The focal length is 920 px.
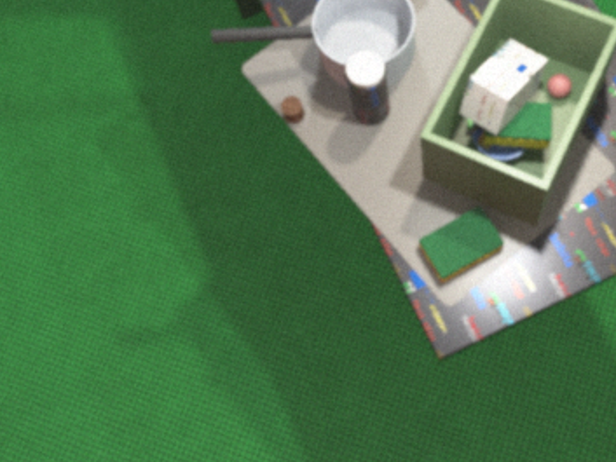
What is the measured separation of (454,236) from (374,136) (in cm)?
22.9

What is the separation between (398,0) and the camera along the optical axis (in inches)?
61.05

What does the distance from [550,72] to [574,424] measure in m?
0.918

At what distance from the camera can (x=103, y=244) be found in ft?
7.826

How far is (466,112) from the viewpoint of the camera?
1.403m

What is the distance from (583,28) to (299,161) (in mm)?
1080

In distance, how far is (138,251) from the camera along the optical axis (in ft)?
7.763

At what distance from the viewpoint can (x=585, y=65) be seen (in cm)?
150.8

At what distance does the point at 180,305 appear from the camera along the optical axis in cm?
230.6

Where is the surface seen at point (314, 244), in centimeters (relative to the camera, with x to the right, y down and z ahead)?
(1.8, 3.4, 230.6)

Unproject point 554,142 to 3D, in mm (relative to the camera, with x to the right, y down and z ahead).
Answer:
(405, -146, 1496)

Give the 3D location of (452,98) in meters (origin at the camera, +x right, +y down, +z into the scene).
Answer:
(0.222, -0.203, 1.400)

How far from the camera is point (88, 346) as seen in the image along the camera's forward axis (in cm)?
230.7

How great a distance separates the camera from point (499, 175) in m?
1.336

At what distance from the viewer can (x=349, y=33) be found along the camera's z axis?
1.610m
